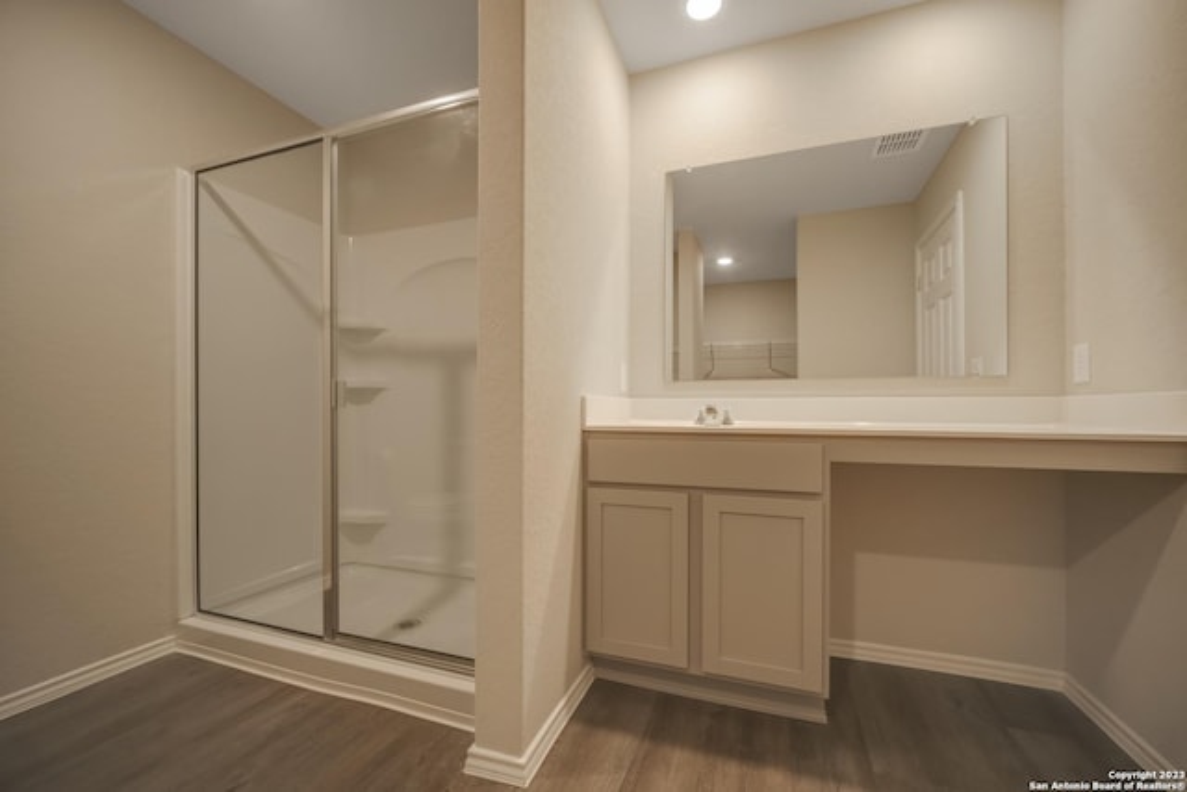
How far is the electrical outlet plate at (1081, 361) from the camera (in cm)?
140.4
